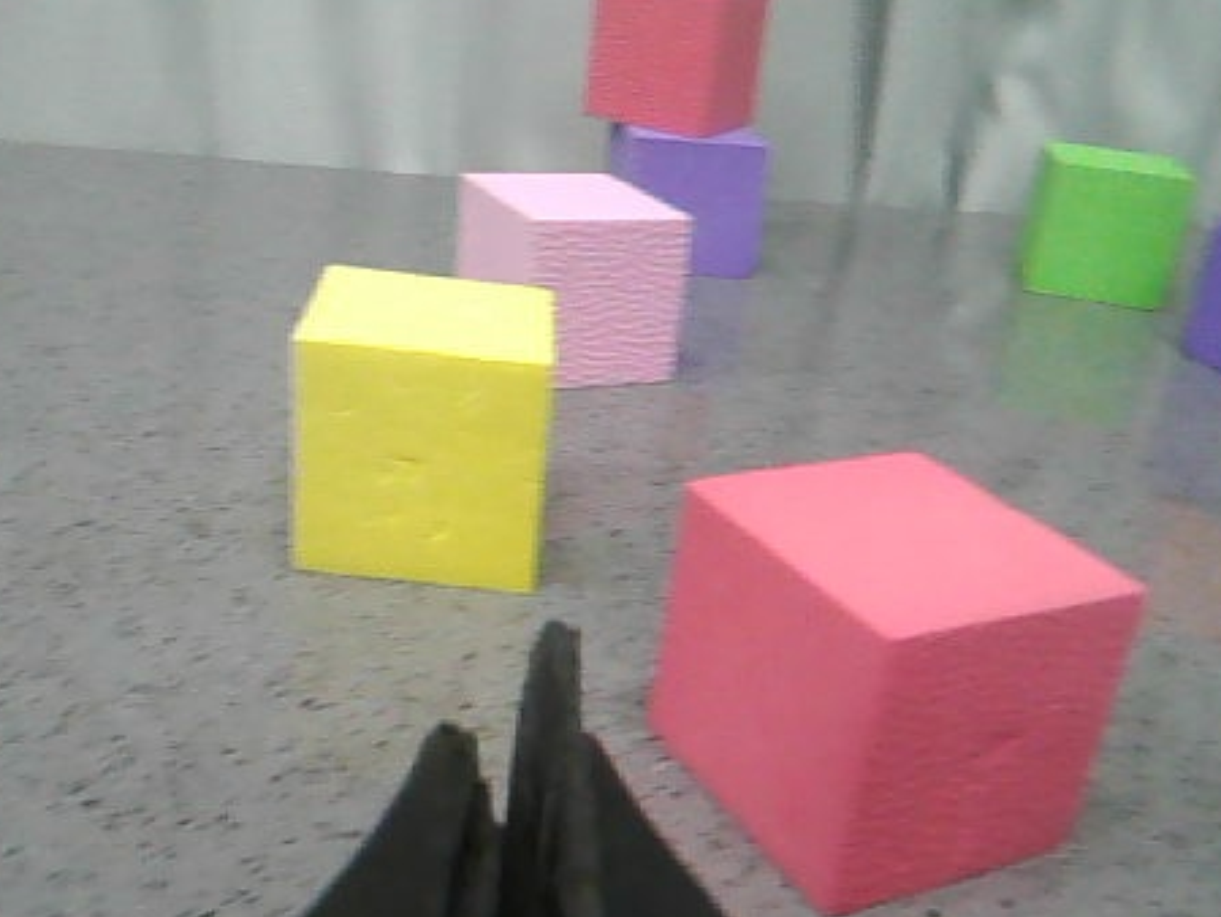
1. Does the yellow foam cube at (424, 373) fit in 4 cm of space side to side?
No.
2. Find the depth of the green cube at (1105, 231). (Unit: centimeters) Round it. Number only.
62
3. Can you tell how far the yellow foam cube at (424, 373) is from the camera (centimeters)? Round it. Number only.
30
